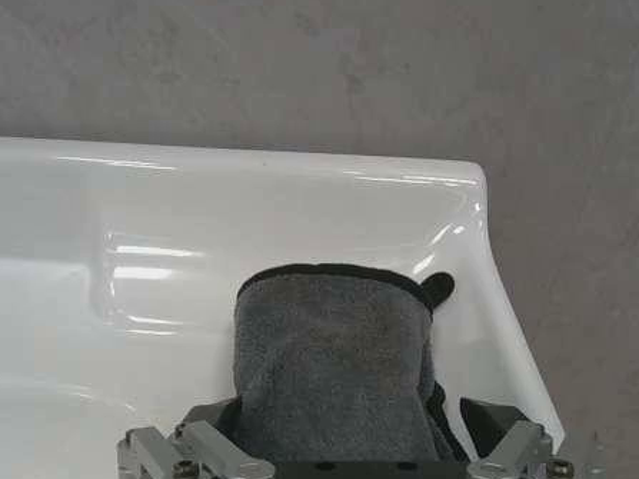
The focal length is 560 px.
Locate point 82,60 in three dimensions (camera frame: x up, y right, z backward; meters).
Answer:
(0.096, -0.129, -0.311)

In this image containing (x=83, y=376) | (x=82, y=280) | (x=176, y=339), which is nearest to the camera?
(x=83, y=376)

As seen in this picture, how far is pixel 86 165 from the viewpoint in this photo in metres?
0.311

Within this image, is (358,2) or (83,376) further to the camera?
(358,2)

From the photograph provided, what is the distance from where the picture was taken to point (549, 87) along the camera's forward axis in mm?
326

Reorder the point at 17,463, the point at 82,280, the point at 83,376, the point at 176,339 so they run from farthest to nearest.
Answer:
the point at 82,280, the point at 176,339, the point at 83,376, the point at 17,463

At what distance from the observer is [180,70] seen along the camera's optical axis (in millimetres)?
315

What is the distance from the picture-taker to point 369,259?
1.044 feet

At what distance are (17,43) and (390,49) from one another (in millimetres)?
199

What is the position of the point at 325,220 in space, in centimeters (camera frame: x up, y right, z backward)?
(1.0, 0.3, -31.8)

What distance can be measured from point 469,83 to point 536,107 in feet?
0.147

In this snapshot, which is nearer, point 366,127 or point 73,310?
point 73,310

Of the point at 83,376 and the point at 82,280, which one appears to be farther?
the point at 82,280

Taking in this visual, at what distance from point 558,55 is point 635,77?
0.165ft

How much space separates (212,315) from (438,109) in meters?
0.176

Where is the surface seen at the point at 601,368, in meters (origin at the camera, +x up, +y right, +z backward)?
(-0.107, 0.233, -0.450)

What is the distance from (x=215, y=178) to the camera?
1.031 ft

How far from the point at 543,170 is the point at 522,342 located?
0.154 metres

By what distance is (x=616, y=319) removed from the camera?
423 mm

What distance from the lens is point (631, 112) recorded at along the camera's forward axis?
1.102 feet

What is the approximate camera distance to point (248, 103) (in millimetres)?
326

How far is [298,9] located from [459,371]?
0.201 m

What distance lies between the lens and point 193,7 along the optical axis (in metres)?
0.298
